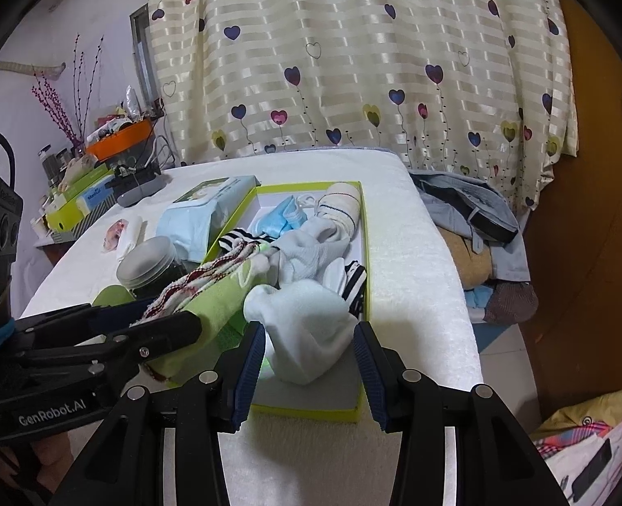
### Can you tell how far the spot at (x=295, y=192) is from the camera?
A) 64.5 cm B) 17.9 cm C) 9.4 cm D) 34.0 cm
D

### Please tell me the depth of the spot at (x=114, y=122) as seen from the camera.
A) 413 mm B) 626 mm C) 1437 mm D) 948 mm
B

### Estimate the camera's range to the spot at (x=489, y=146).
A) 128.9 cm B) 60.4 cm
B

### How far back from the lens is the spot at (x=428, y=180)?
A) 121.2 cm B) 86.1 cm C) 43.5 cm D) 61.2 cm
D

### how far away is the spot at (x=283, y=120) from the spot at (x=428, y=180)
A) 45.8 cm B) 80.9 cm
A

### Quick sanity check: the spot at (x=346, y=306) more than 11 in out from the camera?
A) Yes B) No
B

